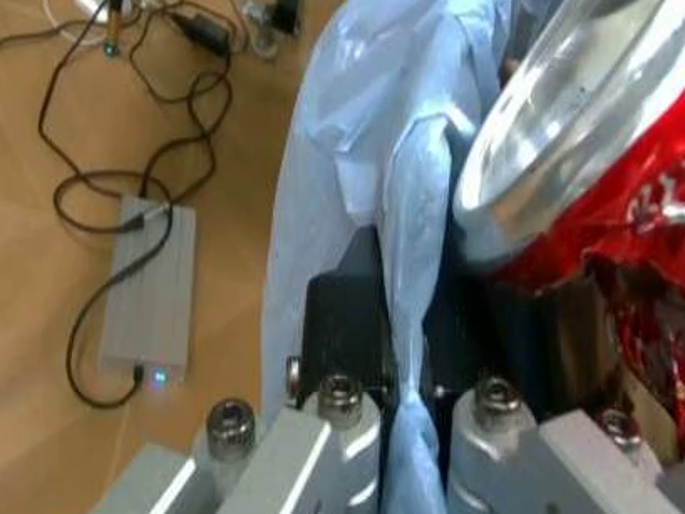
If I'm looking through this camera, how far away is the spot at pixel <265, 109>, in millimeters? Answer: 1266 millimeters
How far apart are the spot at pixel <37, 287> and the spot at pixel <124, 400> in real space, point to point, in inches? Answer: 8.2 inches
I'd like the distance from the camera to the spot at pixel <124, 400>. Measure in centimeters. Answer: 83.8 centimeters
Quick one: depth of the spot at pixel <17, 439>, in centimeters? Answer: 76.2 centimeters
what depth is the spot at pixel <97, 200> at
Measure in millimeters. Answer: 991 millimeters
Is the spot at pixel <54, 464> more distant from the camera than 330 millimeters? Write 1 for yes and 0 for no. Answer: 1
